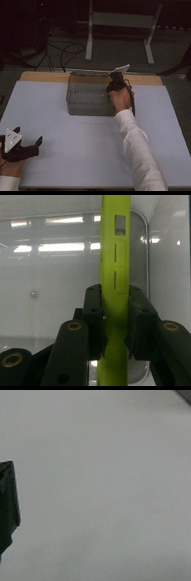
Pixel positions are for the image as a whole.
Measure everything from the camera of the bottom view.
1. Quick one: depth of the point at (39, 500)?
Around 207 millimeters.
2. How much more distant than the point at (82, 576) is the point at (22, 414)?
Around 132 millimeters.
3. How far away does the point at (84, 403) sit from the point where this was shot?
Around 299 millimeters.
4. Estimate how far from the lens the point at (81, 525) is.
Around 187 millimeters.
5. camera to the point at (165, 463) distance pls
Around 219 millimeters.
